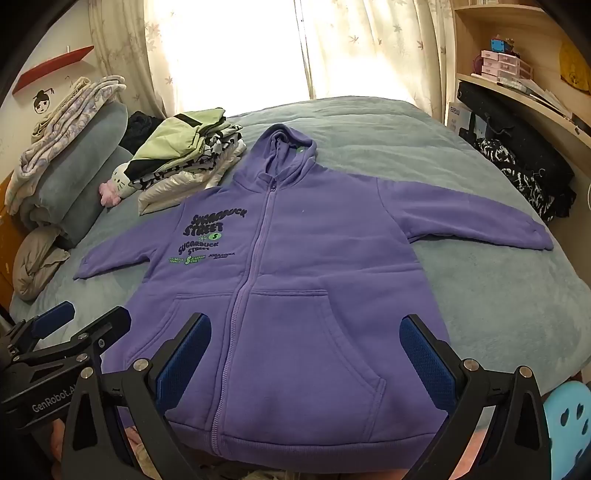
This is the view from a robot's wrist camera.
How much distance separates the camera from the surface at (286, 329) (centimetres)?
It's 30.2 centimetres away.

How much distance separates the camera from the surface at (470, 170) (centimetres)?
It's 55.1 centimetres away.

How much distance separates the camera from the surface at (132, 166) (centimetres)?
It's 56.7 centimetres away.

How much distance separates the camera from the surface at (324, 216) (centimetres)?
It's 47.1 centimetres away.

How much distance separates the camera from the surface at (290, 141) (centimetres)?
It's 72.8 centimetres away.

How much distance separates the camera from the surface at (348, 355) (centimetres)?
It's 26.5 centimetres away.

